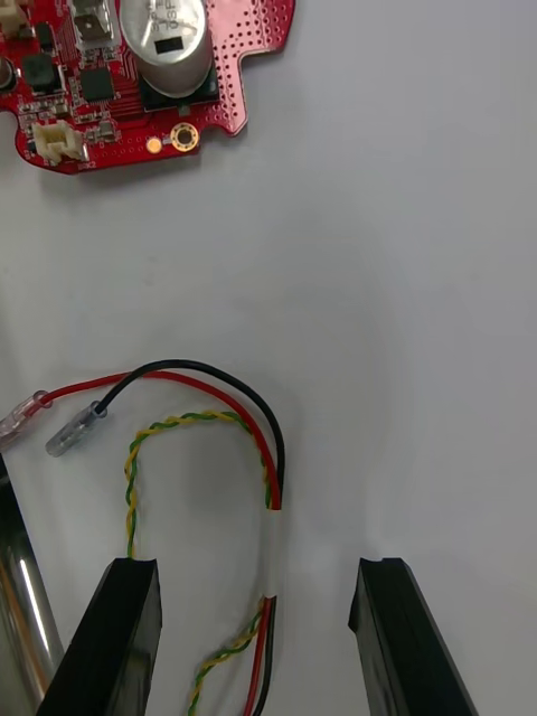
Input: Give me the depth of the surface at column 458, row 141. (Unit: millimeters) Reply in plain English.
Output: Looks like 97 mm.
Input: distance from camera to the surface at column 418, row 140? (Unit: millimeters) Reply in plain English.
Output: Roughly 98 mm from the viewpoint.
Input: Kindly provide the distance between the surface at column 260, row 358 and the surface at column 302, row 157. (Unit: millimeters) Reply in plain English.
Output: They're about 48 mm apart.
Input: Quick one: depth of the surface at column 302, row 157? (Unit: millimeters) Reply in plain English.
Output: 101 mm, roughly.
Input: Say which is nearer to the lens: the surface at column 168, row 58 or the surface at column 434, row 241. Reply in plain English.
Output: It looks like the surface at column 168, row 58 is nearer.
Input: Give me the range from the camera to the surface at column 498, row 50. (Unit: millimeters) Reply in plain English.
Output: Approximately 94 mm.
